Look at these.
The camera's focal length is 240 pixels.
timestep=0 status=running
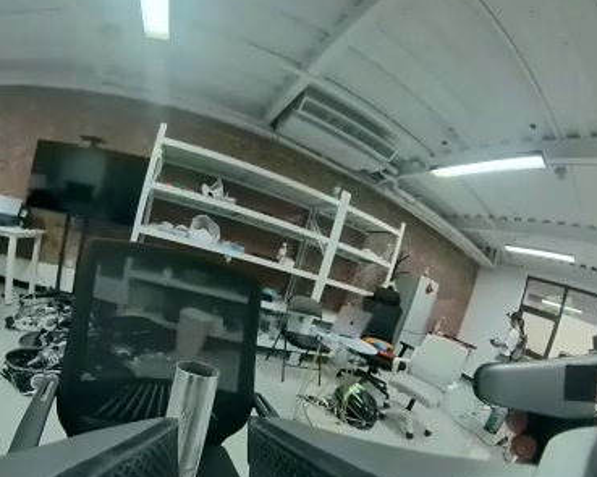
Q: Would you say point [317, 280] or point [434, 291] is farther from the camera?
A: Point [434, 291].
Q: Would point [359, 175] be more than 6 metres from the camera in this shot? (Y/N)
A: N.
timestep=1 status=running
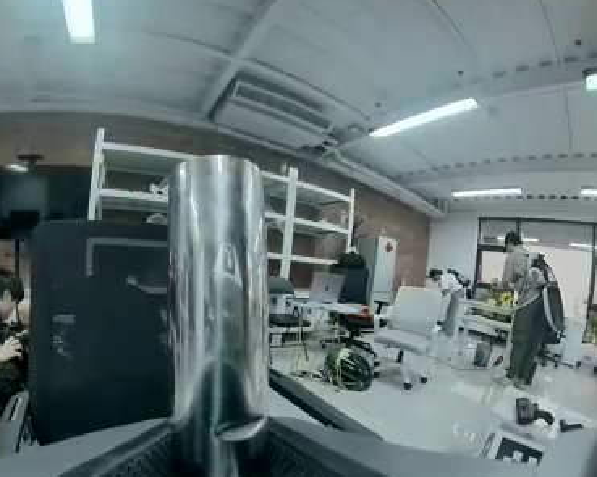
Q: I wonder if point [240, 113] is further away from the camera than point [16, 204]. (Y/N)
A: Y.
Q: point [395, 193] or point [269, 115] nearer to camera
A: Point [269, 115].
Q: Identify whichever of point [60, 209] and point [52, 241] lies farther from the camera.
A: Point [60, 209].
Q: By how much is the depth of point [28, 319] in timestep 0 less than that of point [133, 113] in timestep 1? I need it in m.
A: 1.43 metres.
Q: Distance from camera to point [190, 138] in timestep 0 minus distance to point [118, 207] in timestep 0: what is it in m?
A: ~0.83 metres.
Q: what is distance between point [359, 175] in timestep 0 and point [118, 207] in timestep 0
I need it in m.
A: ~3.43 metres.
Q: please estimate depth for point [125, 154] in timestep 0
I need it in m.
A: ~2.16 metres.
